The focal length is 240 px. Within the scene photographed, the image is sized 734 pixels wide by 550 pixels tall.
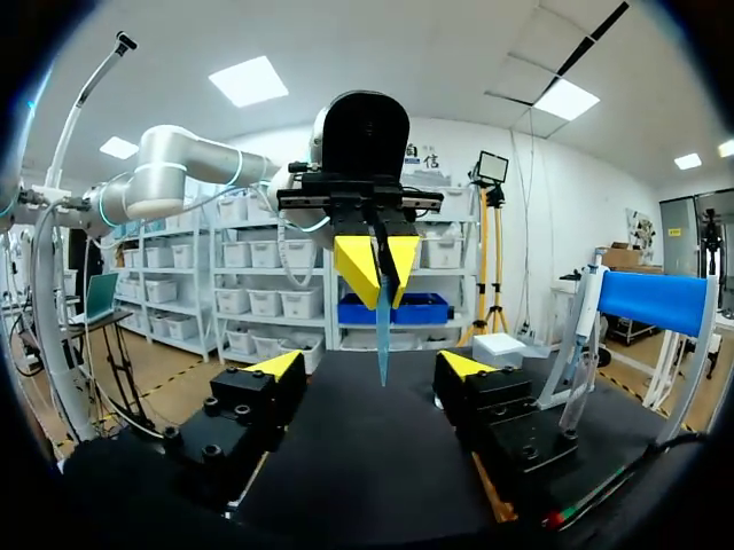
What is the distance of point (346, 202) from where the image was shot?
0.577ft

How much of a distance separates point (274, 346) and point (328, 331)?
1.660 ft

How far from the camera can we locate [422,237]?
1769 millimetres

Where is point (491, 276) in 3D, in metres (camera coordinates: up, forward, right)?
(-0.096, 2.257, 1.216)

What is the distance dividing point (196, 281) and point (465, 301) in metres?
2.62

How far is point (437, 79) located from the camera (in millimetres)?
1634

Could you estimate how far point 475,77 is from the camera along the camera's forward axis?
1.50 metres

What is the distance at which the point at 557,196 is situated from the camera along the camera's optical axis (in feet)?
7.41

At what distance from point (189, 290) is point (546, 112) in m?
4.75

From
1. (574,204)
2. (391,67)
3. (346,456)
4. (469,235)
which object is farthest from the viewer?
(574,204)

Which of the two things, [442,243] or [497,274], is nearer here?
[442,243]

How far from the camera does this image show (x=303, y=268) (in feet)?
6.28

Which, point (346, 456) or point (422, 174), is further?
point (422, 174)

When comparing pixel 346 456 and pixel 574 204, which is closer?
pixel 346 456

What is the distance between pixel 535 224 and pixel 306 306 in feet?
8.35

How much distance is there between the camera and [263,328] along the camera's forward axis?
2.17m

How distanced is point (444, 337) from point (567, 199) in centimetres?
235.4

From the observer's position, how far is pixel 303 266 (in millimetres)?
1923

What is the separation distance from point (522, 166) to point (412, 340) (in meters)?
2.32

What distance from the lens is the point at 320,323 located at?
1.88m

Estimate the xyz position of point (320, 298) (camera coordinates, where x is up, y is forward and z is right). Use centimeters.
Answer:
(-27.5, 209.6, -45.4)

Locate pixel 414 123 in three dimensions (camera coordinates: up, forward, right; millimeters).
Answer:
(1599, 2319, 472)

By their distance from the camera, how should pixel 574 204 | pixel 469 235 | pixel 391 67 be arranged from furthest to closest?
pixel 574 204, pixel 469 235, pixel 391 67
